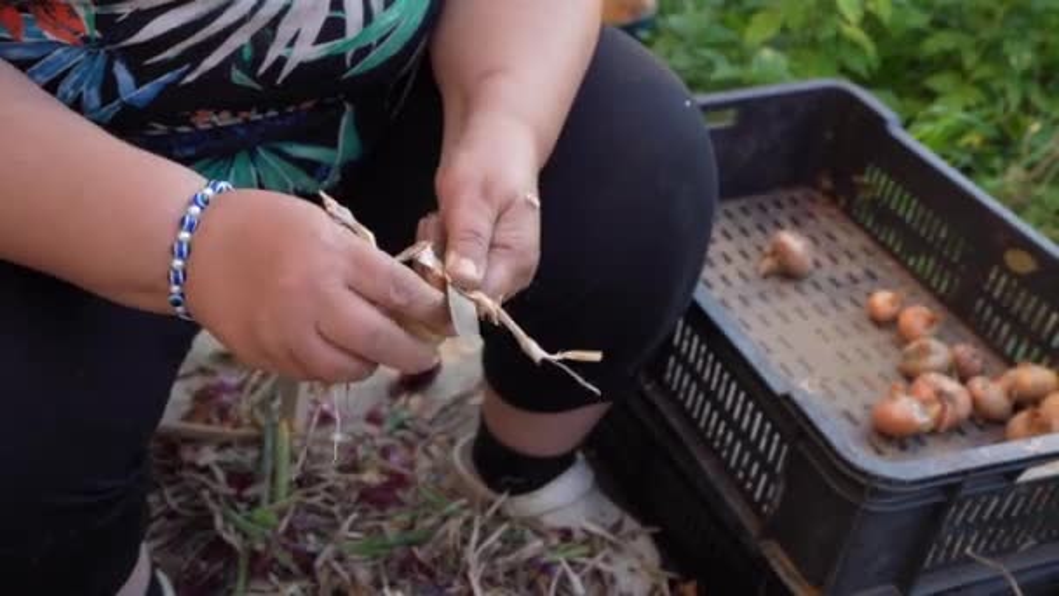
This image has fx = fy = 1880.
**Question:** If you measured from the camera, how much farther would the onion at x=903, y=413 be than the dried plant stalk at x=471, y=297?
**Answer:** 41 cm

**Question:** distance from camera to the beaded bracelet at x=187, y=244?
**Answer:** 91 cm

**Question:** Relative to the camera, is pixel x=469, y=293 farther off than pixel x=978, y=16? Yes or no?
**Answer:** no

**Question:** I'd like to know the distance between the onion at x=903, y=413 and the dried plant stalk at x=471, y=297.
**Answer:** 50 cm

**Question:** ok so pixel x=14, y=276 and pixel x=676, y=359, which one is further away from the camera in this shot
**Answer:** pixel x=676, y=359

